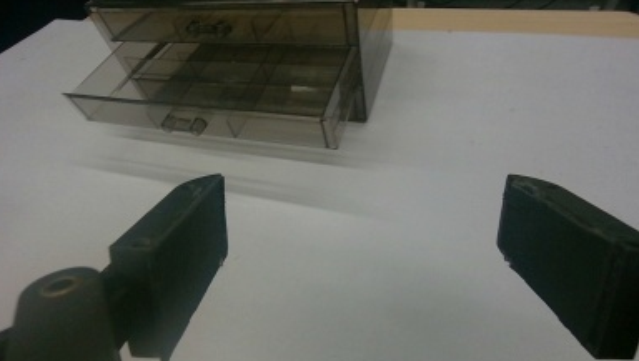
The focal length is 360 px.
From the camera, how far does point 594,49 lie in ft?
1.07

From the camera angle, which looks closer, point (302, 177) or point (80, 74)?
point (302, 177)

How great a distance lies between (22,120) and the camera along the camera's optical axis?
15.52 inches

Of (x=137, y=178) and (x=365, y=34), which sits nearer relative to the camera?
(x=365, y=34)

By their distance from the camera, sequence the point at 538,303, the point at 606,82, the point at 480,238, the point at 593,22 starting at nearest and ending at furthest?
the point at 538,303, the point at 480,238, the point at 606,82, the point at 593,22

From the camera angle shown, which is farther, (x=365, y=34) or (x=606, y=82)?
(x=606, y=82)

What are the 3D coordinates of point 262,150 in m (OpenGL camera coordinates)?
(-0.048, 0.025, -0.307)

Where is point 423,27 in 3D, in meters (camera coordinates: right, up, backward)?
(0.122, 0.179, -0.414)

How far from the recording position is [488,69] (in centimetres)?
33.0

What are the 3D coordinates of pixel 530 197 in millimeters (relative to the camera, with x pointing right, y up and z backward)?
(48, -4, -81)

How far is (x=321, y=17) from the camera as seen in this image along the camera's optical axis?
0.25m

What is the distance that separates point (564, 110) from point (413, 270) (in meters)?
0.19

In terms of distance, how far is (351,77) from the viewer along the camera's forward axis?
0.878 ft

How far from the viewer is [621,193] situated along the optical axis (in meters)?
0.23

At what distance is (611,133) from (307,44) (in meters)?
0.23

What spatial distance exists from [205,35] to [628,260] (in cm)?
29.4

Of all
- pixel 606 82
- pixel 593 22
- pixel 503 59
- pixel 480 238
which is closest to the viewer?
pixel 480 238

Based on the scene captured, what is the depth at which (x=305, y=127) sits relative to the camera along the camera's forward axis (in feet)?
0.77

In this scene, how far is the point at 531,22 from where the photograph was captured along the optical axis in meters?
0.39

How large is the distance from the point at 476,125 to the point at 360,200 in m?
0.12

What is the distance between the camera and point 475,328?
0.631ft

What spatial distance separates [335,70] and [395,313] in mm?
174

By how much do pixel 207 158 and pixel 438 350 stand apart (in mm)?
226
